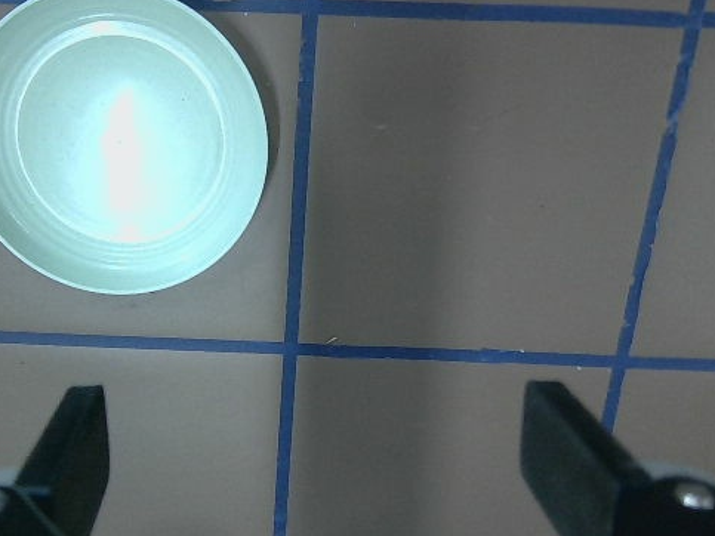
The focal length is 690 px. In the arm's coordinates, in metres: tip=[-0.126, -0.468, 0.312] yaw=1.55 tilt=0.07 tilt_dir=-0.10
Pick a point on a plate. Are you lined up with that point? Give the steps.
Plate: at (111, 138)
Going straight down, the gripper lands at: (293, 157)
Offset right in the image ≈ -0.118 m
Offset up in the image ≈ 0.016 m
Image right, in the arm's axes = (cos(yaw), sin(yaw)) = (cos(1.55), sin(1.55)) = (0.021, 1.000)
Image up, in the arm's axes = (-sin(yaw), cos(yaw)) = (-1.000, 0.021)
Move = offset right * image right + offset up * image up = -0.118 * (0.021, 1.000) + 0.016 * (-1.000, 0.021) = (-0.018, -0.118) m
Goal = tip + move = (-0.126, -0.468) + (-0.018, -0.118) = (-0.144, -0.586) m
Length of the move = sqrt((-0.018)^2 + (-0.118)^2) = 0.119 m
Lined up (within 0.02 m)? 0.119 >= 0.02, so no
